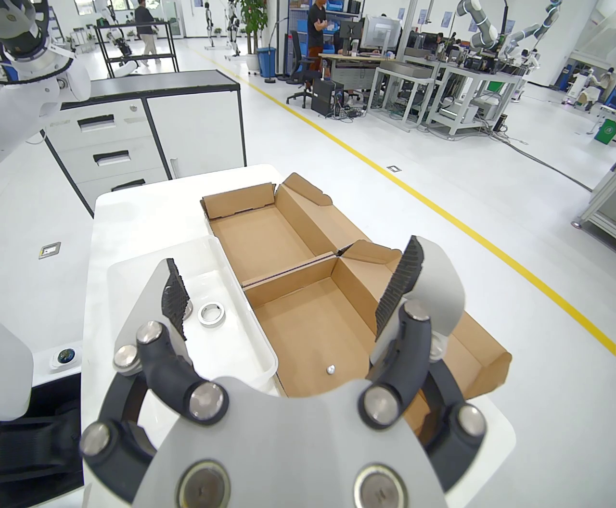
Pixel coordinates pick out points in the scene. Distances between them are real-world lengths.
the spot at pixel [333, 335] → the spot at pixel [320, 57] length: 4.48 metres
distant one of the spot at pixel [479, 287], the spot at pixel [468, 25]: the spot at pixel [468, 25]
line length the spot at pixel [363, 50] to the spot at pixel [411, 79]: 1.20 metres
distance from camera to the spot at pixel [363, 50]: 3.61 metres
the spot at pixel [347, 58] camera distance: 3.27 metres
the spot at pixel [333, 335] camera depth: 0.44 metres
the spot at pixel [320, 57] or the spot at pixel [411, 79] nearer camera: the spot at pixel [411, 79]
